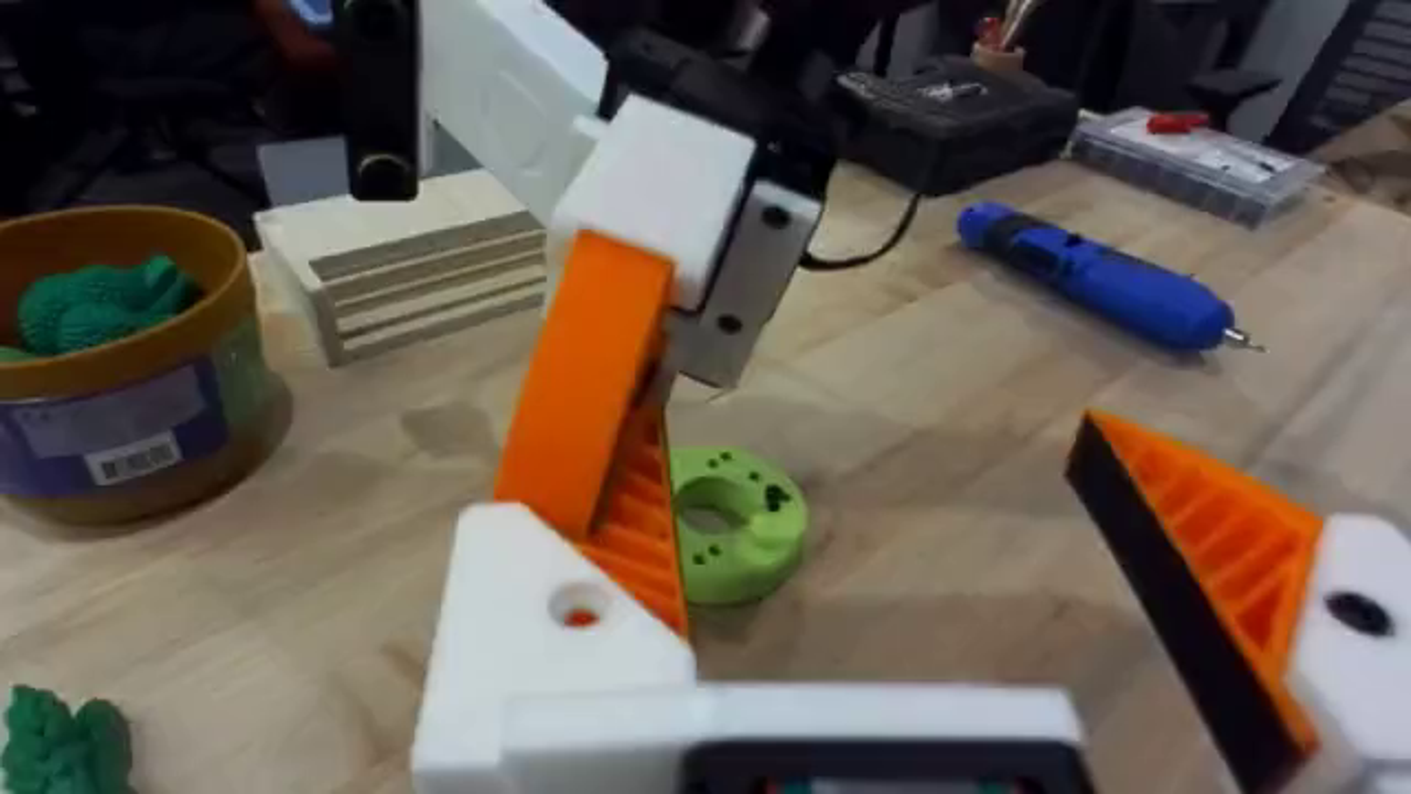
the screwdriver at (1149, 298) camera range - 0.534 m.
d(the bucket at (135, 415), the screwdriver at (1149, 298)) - 0.574 m.
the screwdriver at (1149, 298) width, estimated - 0.044 m.
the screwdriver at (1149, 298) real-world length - 0.215 m.
